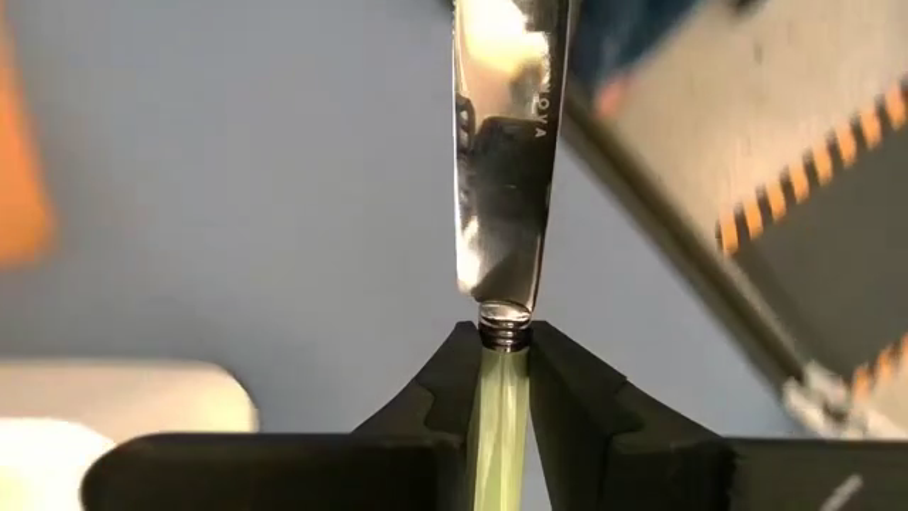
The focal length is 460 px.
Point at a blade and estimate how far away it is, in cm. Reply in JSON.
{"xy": [508, 30], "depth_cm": 7.6}
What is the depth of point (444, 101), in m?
0.205
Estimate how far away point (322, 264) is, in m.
0.211
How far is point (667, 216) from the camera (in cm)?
20.8
